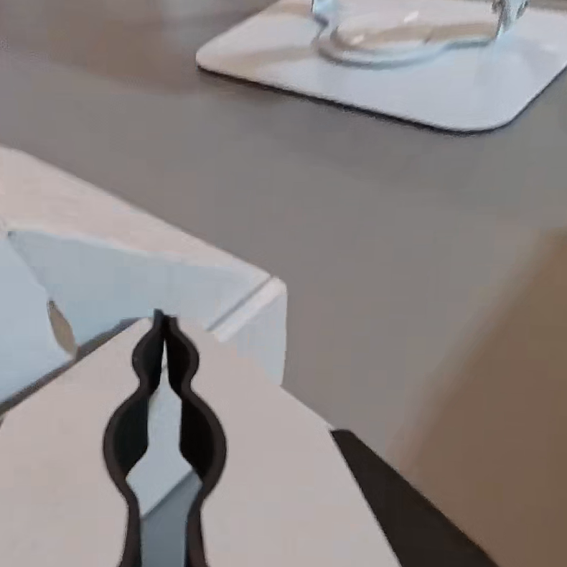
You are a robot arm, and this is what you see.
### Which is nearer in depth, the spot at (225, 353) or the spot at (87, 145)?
The spot at (225, 353) is closer.

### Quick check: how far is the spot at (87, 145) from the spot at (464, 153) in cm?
Around 22.1 centimetres.

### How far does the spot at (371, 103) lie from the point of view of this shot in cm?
Estimated at 38.5 centimetres.

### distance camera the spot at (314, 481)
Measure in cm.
It's about 8.3 centimetres away.

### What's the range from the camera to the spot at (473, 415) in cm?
It's about 21.8 centimetres away.

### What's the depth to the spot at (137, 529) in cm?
It's roughly 7.2 centimetres from the lens.

